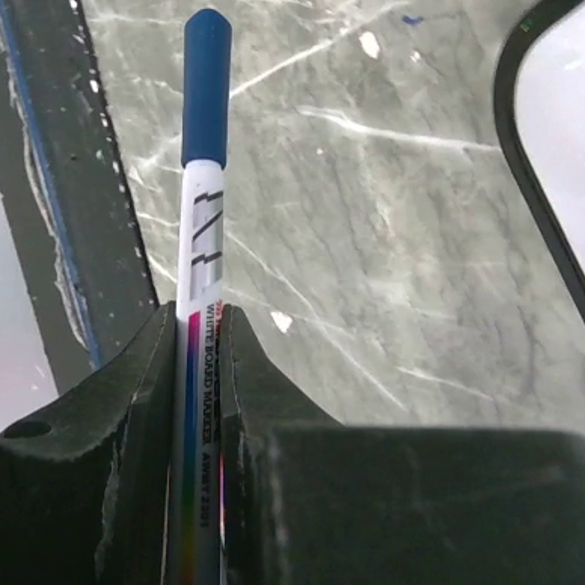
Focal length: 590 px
How much is the width of the small blue marker cap located at column 207, row 35?
11 millimetres
From where this photo was taken, how far away is the small blue marker cap located at column 207, row 35?
a: 95 millimetres
b: 61 millimetres
c: 148 millimetres
c
